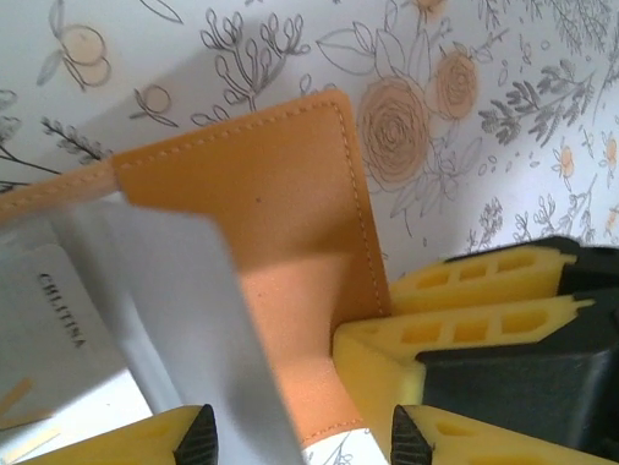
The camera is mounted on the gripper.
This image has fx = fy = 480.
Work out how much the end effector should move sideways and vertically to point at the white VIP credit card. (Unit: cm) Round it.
6 cm to the left, then 1 cm up
